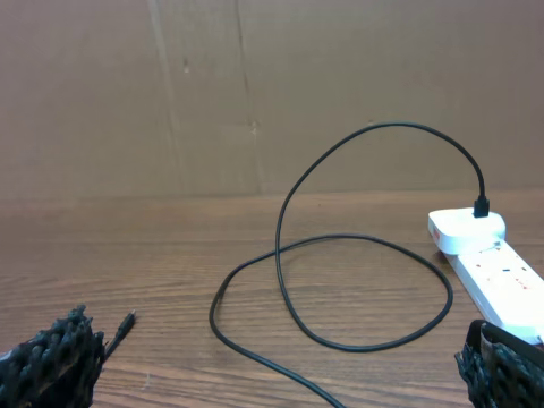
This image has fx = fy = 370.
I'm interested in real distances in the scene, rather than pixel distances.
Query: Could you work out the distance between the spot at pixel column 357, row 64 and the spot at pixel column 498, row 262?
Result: roughly 13.4 inches
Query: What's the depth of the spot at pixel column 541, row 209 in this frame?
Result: The camera is 19.3 inches from the spot at pixel column 541, row 209.
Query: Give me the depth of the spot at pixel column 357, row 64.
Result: Looks like 21.4 inches.
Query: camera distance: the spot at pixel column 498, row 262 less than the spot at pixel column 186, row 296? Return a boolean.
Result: True
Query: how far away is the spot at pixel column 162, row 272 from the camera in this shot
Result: Close to 18.6 inches.
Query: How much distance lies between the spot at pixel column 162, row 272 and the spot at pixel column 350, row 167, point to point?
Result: Estimated: 13.3 inches.
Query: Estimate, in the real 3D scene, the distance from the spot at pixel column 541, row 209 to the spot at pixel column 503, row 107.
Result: About 6.2 inches.
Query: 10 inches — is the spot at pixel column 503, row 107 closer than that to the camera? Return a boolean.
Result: False
